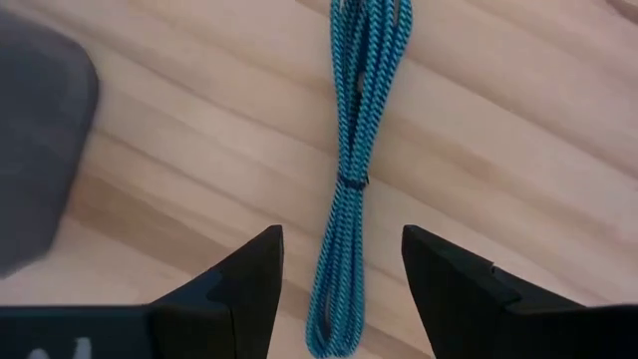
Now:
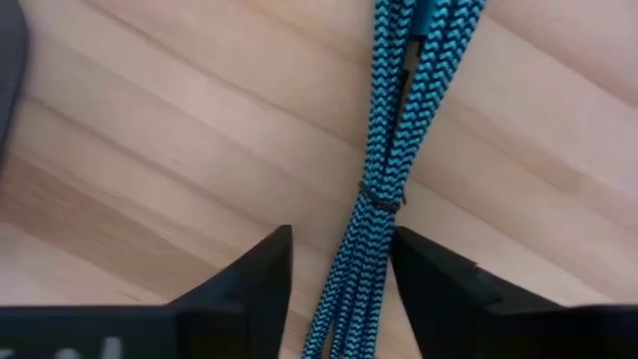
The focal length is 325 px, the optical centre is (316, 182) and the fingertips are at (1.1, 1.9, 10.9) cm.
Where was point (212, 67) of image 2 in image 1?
[225, 102]
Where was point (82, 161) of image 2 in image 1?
[132, 172]
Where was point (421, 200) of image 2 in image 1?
[383, 192]
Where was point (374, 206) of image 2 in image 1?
[346, 186]
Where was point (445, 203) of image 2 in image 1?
[406, 196]
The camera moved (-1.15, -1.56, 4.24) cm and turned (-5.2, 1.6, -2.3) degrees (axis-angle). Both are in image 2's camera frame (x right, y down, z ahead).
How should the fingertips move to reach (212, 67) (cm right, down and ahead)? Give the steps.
Match in image 1: (225, 102)
Lens distortion: small
With the camera's turn undone = (225, 102) rotated by (5.2, -1.6, 2.3) degrees = (216, 65)
Shift in x = 216 - 212 = 4 px, too small to triangulate
Estimated depth ~ 11.0 cm
Right of the camera = (x - centre x) * depth / focal length = (212 - 316) * 11.0 / 325 = -3.5 cm
Down from the camera = (y - centre y) * depth / focal length = (67 - 182) * 11.0 / 325 = -3.9 cm
Offset = (right, down, depth) - fingertips = (-3.5, -3.9, 11.0) - (1.1, 1.9, 10.9) = (-4.6, -5.8, 0.1) cm
Between the fingers? no
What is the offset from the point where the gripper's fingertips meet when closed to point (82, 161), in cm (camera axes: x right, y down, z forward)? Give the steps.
Match in image 1: (132, 172)
Lens distortion: small
With the camera's turn undone = (132, 172) rotated by (5.2, -1.6, 2.3) degrees = (119, 134)
Shift in x = 119 - 82 = 37 px
Pixels from centre = 119 - 316 = -197 px
Depth = (focal length * move right - pixels from centre * move ahead) / shift = (325 * (-1.15) - (-197) * 4.24) / 37 = (-373.75 - (-835.28)) / 37 = 461.53 / 37 = 12.5 cm
Right of the camera = (x - centre x) * depth / focal length = (82 - 316) * 12.5 / 325 = -9.0 cm
Down from the camera = (y - centre y) * depth / focal length = (161 - 182) * 12.5 / 325 = -0.8 cm
Offset = (right, down, depth) - fingertips = (-9.0, -0.8, 12.5) - (1.1, 1.9, 10.9) = (-10.1, -2.7, 1.6) cm
Between the fingers? no
